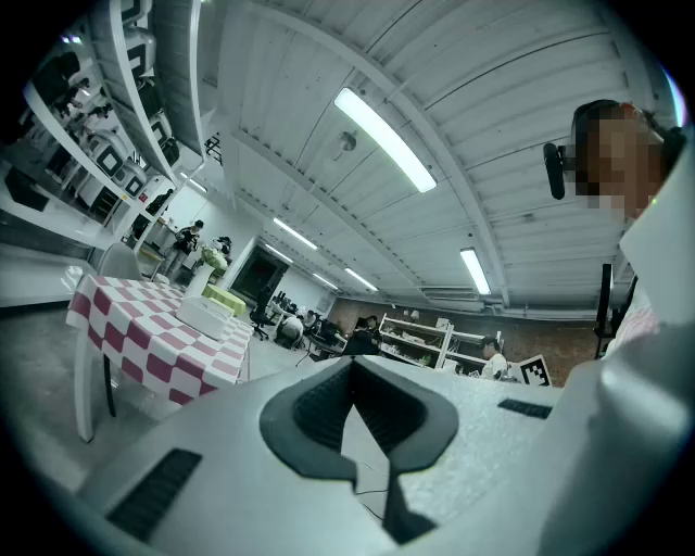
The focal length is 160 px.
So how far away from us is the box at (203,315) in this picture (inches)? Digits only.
21
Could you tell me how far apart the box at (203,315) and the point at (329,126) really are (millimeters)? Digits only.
2278
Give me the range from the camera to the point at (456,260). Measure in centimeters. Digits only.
275
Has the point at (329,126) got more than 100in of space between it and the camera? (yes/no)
no
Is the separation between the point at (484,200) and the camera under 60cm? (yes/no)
no
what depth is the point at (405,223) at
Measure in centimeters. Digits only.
260
